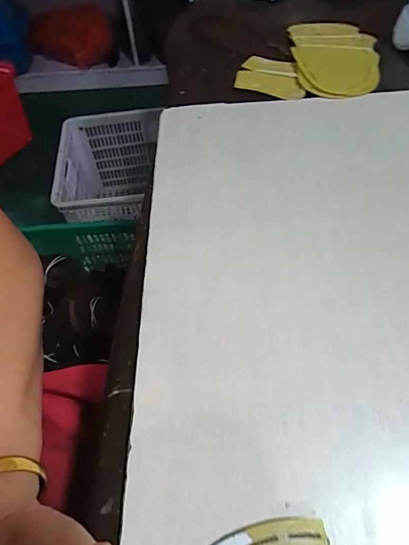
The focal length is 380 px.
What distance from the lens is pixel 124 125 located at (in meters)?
1.330

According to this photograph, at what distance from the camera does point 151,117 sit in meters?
1.328

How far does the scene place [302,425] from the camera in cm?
22.7

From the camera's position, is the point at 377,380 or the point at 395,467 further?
the point at 377,380

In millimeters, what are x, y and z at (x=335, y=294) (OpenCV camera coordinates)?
(94, 16, 275)

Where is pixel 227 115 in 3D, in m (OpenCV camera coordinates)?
(0.026, -0.178, 0.436)

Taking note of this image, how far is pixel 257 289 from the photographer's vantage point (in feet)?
0.929

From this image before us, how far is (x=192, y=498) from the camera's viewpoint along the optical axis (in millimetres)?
206

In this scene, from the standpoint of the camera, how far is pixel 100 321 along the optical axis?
848 millimetres

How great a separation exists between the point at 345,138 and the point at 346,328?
0.221 m

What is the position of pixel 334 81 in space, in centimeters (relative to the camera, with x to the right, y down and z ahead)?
(15.1, -22.3, 44.9)

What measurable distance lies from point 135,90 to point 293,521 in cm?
221.0

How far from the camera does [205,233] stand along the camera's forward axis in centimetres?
31.6

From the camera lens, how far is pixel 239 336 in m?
0.262

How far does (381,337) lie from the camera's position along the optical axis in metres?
0.258

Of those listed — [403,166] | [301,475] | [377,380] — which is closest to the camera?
[301,475]

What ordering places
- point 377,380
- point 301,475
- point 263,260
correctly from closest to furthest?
point 301,475 < point 377,380 < point 263,260

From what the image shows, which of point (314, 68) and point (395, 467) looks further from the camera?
point (314, 68)

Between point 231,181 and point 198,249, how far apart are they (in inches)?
3.47

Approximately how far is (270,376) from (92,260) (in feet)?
3.088

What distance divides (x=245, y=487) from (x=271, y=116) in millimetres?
363

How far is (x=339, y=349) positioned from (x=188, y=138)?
26.3cm

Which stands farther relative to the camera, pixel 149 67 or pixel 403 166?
pixel 149 67
